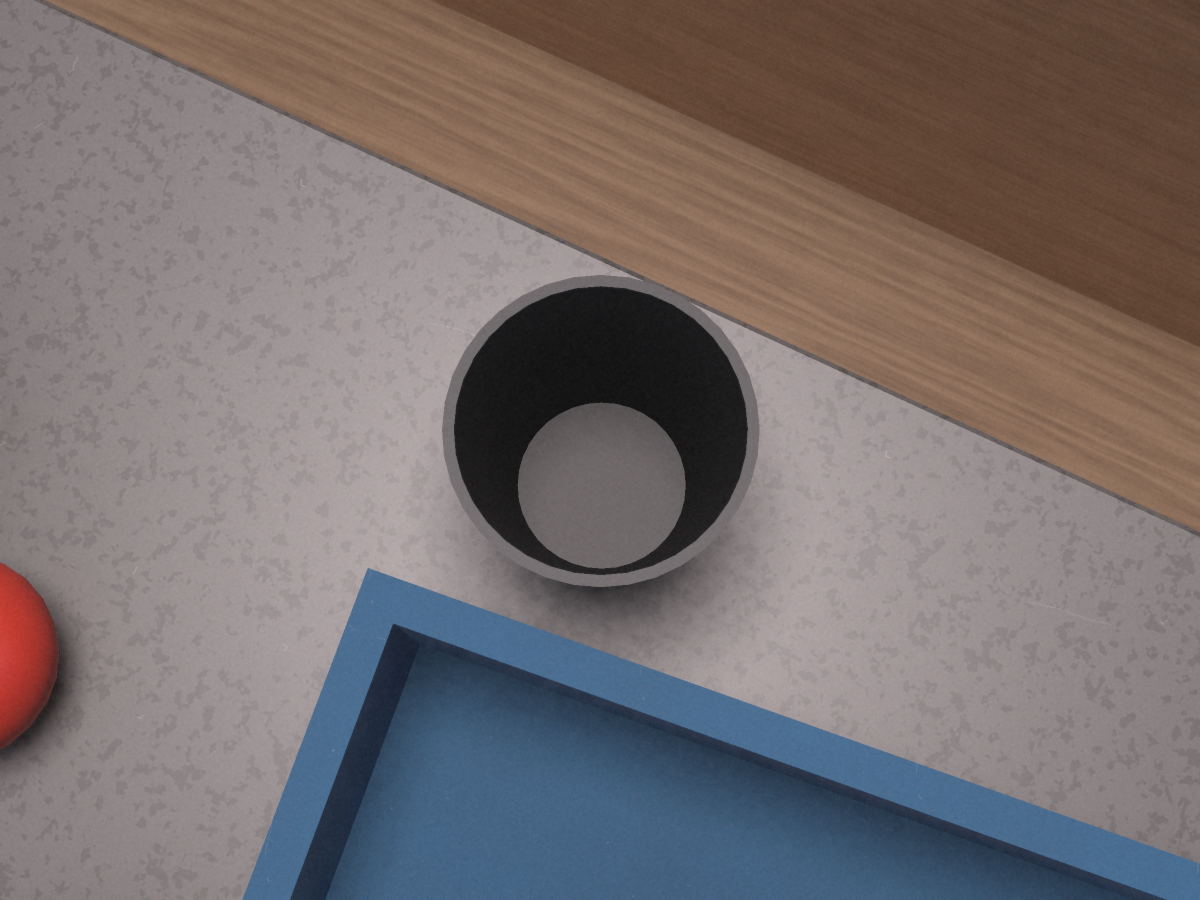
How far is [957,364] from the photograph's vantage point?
1395 millimetres

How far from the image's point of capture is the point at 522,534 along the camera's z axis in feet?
1.764

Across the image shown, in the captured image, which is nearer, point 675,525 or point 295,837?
point 295,837

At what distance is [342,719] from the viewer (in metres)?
0.489

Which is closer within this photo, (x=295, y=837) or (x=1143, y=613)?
(x=295, y=837)

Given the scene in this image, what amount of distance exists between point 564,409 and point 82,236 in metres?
0.160

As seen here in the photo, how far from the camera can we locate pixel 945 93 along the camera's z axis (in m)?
1.185

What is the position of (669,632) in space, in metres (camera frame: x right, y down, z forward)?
(0.021, 0.055, 0.568)

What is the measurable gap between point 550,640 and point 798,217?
0.962 m

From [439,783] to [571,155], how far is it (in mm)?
924

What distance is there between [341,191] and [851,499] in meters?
0.184

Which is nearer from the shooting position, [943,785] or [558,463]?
[943,785]

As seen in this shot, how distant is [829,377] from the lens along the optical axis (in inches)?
22.89

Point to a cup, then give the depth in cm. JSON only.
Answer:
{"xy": [600, 430], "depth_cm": 57.5}

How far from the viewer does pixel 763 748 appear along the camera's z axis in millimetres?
488

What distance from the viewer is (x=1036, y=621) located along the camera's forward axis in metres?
0.568

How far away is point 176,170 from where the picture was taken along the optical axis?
594mm

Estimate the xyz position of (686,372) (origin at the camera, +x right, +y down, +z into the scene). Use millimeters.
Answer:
(24, -21, 522)
